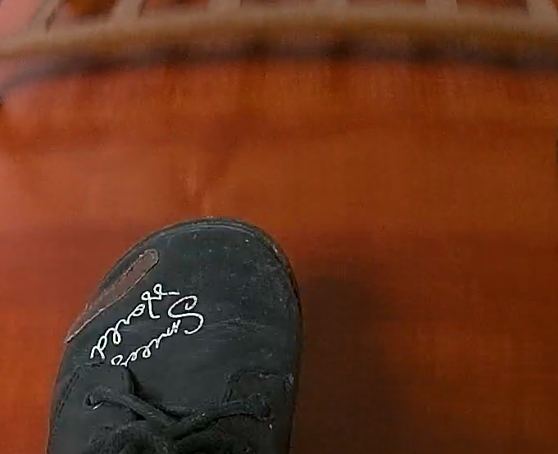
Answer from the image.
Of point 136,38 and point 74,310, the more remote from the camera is point 136,38.
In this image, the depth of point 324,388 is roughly 276 mm.
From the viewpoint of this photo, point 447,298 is 300 mm away.
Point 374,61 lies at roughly 424 mm from the camera.
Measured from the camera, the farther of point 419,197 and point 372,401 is point 419,197.
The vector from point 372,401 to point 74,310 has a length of 165 mm.
